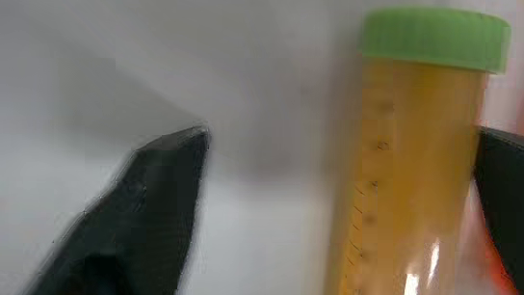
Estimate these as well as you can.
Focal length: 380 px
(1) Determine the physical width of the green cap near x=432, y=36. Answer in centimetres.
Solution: I'd put it at 1.2 cm.
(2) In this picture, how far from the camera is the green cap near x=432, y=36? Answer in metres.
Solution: The depth is 0.084 m.
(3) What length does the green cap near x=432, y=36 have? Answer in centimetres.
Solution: 3.4 cm, roughly.
